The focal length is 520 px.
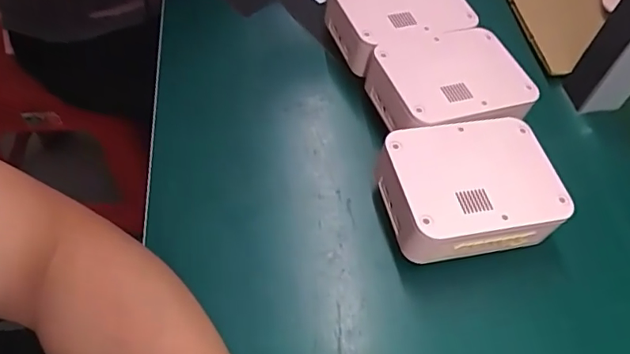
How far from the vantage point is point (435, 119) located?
41.9 centimetres

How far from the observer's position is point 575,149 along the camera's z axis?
47.8 cm

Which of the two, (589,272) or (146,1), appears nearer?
(589,272)

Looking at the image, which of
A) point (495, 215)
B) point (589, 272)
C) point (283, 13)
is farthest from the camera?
point (283, 13)

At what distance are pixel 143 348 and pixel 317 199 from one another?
0.197m

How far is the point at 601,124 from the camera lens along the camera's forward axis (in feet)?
1.578

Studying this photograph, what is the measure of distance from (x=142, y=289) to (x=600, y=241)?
372 mm

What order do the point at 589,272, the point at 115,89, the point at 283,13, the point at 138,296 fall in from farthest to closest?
the point at 115,89
the point at 283,13
the point at 589,272
the point at 138,296

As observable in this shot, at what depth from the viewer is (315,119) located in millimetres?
500

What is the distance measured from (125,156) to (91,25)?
0.728 ft

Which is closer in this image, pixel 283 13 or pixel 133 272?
pixel 133 272

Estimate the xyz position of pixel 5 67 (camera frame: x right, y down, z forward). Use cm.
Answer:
(-44.6, -15.8, 73.5)

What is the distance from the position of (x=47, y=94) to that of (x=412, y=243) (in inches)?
26.27

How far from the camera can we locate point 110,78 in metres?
0.719

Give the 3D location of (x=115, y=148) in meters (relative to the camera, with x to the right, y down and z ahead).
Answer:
(-0.320, -0.046, 0.818)

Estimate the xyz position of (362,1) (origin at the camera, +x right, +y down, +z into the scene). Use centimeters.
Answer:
(4.6, -17.1, 50.4)

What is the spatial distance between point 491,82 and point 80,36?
53.0 cm

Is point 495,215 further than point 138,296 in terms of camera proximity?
Yes

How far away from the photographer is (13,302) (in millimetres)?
299

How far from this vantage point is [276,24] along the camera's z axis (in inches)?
23.05

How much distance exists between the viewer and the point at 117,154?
32.43 inches

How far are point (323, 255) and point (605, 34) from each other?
1.010 feet

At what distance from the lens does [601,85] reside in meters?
0.466
